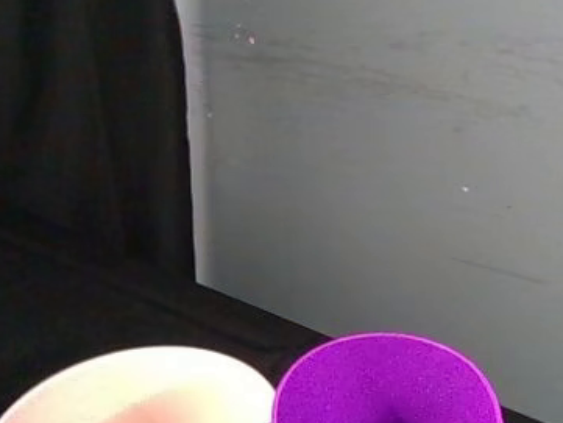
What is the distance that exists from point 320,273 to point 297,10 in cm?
36.2

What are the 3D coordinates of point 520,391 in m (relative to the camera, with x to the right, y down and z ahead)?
(0.297, 0.224, 0.737)

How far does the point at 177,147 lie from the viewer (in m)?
0.913

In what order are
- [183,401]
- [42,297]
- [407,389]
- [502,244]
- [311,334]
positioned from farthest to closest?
[502,244], [42,297], [311,334], [183,401], [407,389]

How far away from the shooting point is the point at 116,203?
37.00 inches

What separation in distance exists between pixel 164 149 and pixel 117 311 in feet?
1.356

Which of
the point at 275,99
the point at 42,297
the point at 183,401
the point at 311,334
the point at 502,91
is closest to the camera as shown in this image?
the point at 183,401

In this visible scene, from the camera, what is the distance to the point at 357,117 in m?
0.768

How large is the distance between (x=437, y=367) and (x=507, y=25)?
56.0 centimetres

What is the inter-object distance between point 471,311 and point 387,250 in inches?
5.23

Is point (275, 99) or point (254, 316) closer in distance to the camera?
point (254, 316)

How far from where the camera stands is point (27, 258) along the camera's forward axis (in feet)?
2.085

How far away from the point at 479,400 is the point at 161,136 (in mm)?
805

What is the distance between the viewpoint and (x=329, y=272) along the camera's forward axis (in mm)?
871

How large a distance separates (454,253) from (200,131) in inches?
17.06

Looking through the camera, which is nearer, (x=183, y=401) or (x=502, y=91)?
(x=183, y=401)

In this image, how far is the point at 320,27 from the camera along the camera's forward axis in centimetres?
76.7

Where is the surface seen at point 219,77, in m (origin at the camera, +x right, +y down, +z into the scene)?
(-0.088, -0.193, 0.898)

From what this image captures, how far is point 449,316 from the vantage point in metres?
0.767

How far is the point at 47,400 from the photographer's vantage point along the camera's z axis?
1.050 ft

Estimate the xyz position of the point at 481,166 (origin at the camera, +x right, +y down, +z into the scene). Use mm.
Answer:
(228, -52, 684)

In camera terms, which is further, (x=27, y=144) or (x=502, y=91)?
(x=27, y=144)

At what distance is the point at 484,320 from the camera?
73.9cm
